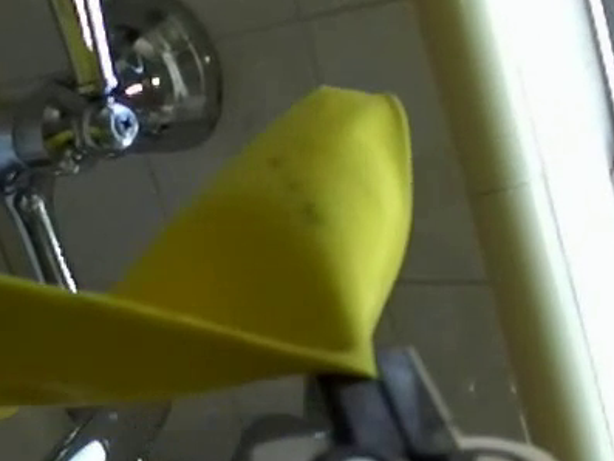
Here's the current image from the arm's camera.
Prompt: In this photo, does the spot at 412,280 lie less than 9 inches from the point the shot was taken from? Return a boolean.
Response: False

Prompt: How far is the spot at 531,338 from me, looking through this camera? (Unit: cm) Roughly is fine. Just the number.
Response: 43

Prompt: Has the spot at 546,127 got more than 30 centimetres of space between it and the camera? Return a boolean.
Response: True

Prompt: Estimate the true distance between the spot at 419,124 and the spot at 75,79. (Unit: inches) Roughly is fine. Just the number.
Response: 5

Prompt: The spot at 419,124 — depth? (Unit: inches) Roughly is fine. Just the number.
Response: 17

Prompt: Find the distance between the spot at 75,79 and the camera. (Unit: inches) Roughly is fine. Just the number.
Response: 15

